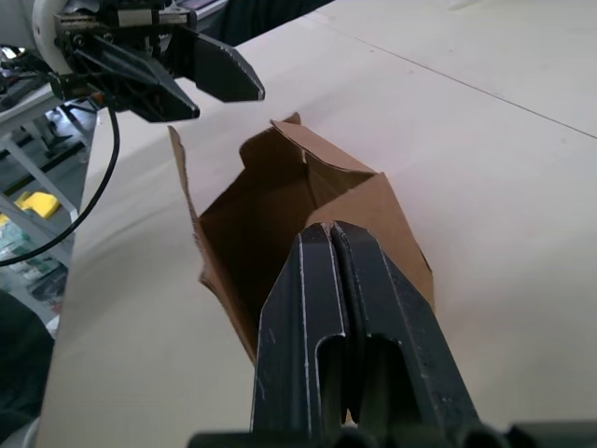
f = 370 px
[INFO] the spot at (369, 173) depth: 13 centimeters
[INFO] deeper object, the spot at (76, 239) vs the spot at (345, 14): the spot at (345, 14)
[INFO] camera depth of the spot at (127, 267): 29 centimeters
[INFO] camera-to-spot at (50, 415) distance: 22 centimeters
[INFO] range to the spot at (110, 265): 30 centimeters
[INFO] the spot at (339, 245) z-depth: 8 centimeters
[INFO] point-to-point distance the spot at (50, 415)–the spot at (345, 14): 56 centimeters
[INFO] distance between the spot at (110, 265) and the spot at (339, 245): 27 centimeters
